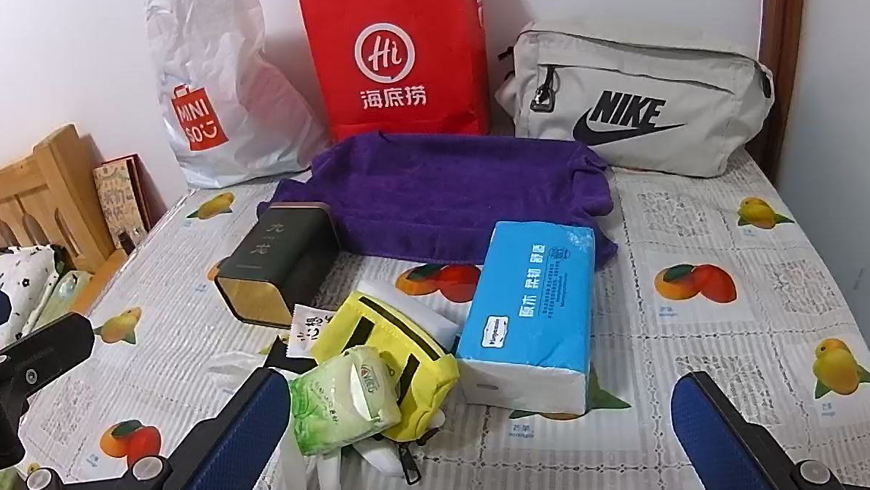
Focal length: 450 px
Out of the yellow pouch and the grey Nike bag at <656, 97>, which is closer in?
the yellow pouch
Tell me how far into the scene the blue tissue pack sits, measured from the camera. Measure in cm.
28.5cm
Can the hand, opened 15cm, get around the blue tissue pack? Answer yes or no.
yes
